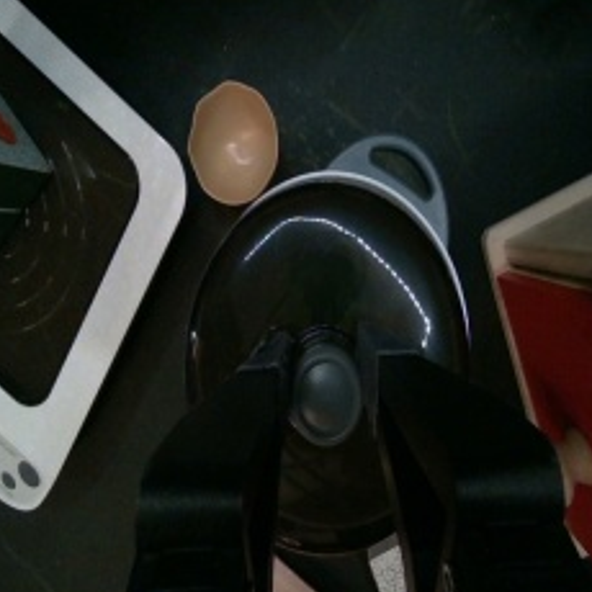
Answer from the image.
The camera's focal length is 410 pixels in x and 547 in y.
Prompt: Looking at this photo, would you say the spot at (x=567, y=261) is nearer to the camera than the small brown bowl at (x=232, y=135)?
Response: yep

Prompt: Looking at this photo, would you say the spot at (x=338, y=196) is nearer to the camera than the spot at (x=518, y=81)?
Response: yep

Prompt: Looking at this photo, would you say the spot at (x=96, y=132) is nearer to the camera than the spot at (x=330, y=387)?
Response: nope

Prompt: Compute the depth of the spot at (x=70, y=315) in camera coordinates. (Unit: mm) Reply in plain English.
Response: Roughly 215 mm from the viewpoint.

